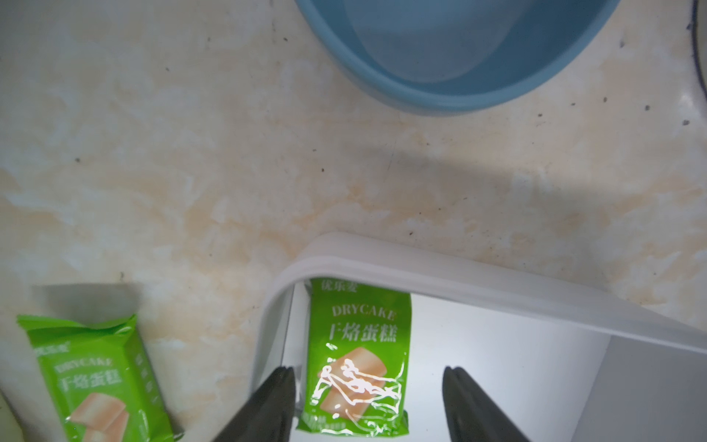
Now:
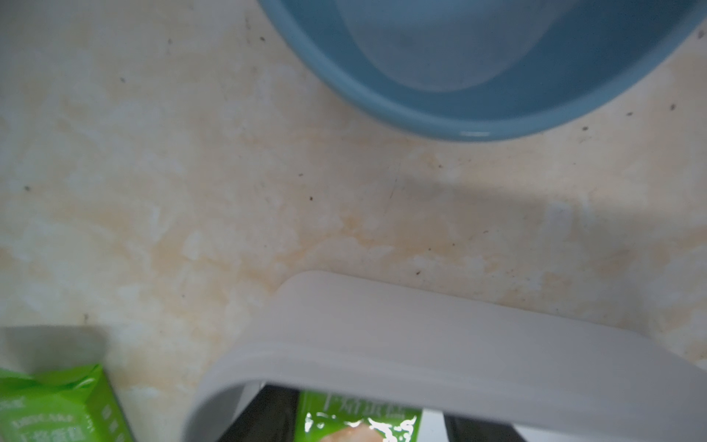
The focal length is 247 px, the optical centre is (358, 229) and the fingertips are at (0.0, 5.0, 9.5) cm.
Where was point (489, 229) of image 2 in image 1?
[468, 196]
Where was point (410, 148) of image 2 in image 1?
[403, 129]
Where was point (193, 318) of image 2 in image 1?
[218, 274]
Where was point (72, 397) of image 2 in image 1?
[113, 342]
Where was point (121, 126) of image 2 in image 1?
[163, 107]
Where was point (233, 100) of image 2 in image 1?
[260, 88]
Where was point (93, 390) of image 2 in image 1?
[130, 337]
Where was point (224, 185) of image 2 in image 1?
[250, 158]
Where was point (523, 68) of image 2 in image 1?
[490, 65]
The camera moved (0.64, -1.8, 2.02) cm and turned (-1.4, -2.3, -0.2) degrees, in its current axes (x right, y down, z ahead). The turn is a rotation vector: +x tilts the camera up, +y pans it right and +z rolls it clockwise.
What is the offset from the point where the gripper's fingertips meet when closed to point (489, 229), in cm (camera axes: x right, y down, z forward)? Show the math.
Match in image 1: (468, 196)
Lens distortion: small
With the camera's turn undone = (468, 196) rotated by (1.4, 2.3, 0.2) degrees = (481, 190)
Shift in y = 190 - 229 = -39 px
Pixels from centre = 190 - 229 = -39 px
Depth = (focal length · move down - pixels from centre · move ahead) / shift = (247 · (-1.8) - (-39) · 2.02) / (-39) = (-444.6 - (-78.78)) / (-39) = -365.82 / (-39) = 9.4 cm
Right of the camera = (x - centre x) · depth / focal length = (489 - 358) · 9.4 / 247 = 5.0 cm
Down from the camera = (y - centre y) · depth / focal length = (229 - 229) · 9.4 / 247 = 0.0 cm
Offset = (right, down, depth) - fingertips = (5.0, 0.0, 9.4) - (0.0, 5.0, 9.5) = (5.0, -5.0, -0.1) cm
Would closing now pinch that exact spot? no
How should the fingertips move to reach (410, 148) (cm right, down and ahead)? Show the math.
Match in image 1: (403, 129)
Lens distortion: small, but non-square pixels can throw off triangulation
Depth by eye ≈ 9.3 cm
Right of the camera ≈ 2.0 cm
Down from the camera ≈ -2.8 cm
Offset = (right, down, depth) - fingertips = (2.0, -2.8, 9.3) - (0.0, 5.0, 9.5) = (2.0, -7.8, -0.2) cm
Would closing now pinch that exact spot? no
